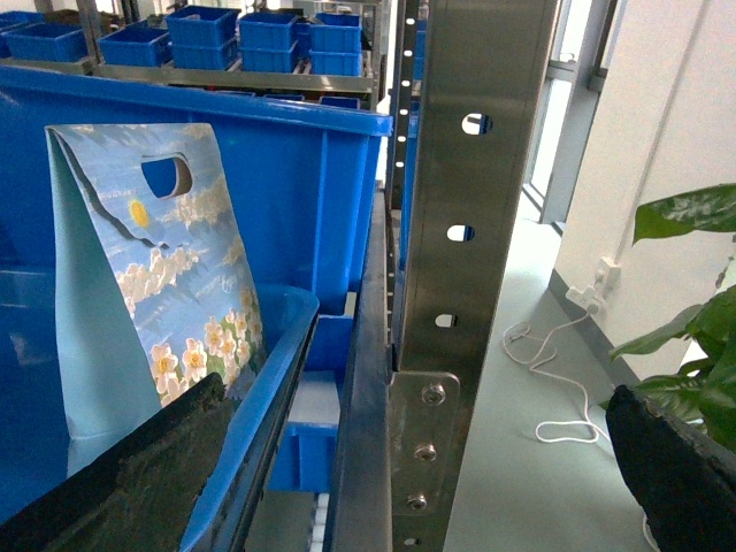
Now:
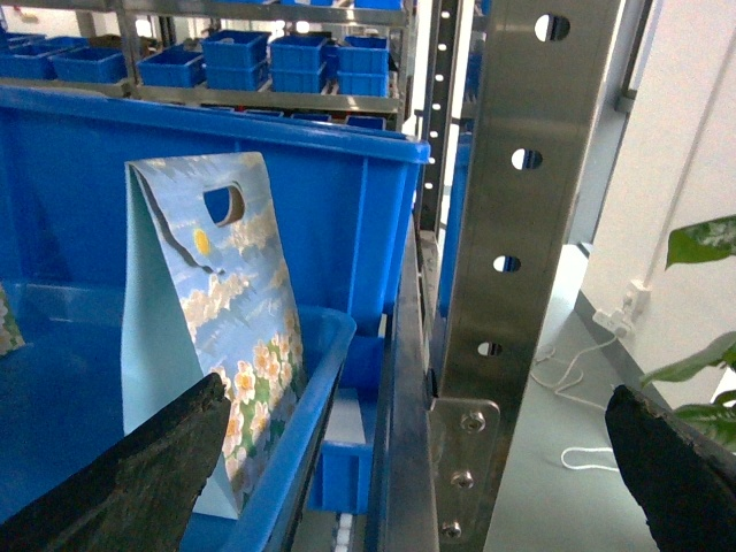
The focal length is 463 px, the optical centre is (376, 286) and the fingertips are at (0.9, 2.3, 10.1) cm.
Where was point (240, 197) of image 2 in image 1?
[186, 170]
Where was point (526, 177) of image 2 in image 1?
[476, 148]
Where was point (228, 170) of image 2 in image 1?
[171, 141]
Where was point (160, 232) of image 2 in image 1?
[89, 202]
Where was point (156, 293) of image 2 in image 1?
[89, 267]
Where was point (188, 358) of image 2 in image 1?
[127, 335]
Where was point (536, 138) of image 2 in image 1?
[485, 108]
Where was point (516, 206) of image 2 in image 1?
[468, 176]
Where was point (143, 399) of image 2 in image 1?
[83, 379]
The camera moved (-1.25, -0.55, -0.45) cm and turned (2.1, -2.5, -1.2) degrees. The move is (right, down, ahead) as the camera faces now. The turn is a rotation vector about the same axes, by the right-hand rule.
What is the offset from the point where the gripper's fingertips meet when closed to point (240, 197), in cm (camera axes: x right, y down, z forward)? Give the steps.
Match in image 1: (186, 170)
Lens distortion: small
With the camera's turn undone = (186, 170) rotated by (-2.1, 2.5, 1.2) degrees = (213, 186)
Parallax in x = 213 - 240 = -27 px
Pixels from centre = 213 - 376 = -163 px
Depth = (focal length · move right - pixels from centre · move ahead) / parallax = (463 · (-1.25) - (-163) · (-0.45)) / (-27) = (-578.75 - 73.35) / (-27) = -652.1 / (-27) = 24.2 cm
Right of the camera = (x - centre x) · depth / focal length = (240 - 376) · 24.2 / 463 = -7.1 cm
Down from the camera = (y - centre y) · depth / focal length = (197 - 286) · 24.2 / 463 = -4.7 cm
Offset = (right, down, depth) - fingertips = (-7.1, -4.7, 24.2) - (0.9, 2.3, 10.1) = (-8.0, -7.0, 14.1) cm
Is that point where the fingertips would close? no
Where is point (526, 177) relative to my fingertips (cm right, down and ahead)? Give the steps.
Match in image 1: (476, 148)
Lens distortion: small
With the camera's turn undone = (476, 148) rotated by (-2.1, 2.5, 1.2) degrees = (499, 167)
Parallax in x = 499 - 526 = -27 px
Pixels from centre = 499 - 376 = 123 px
Depth = (focal length · move right - pixels from centre · move ahead) / parallax = (463 · (-1.25) - 123 · (-0.45)) / (-27) = (-578.75 - (-55.35)) / (-27) = -523.4 / (-27) = 19.4 cm
Right of the camera = (x - centre x) · depth / focal length = (526 - 376) · 19.4 / 463 = 6.3 cm
Down from the camera = (y - centre y) · depth / focal length = (177 - 286) · 19.4 / 463 = -4.6 cm
Offset = (right, down, depth) - fingertips = (6.3, -4.6, 19.4) - (0.9, 2.3, 10.1) = (5.4, -6.9, 9.3) cm
Is that point where the fingertips would close? no
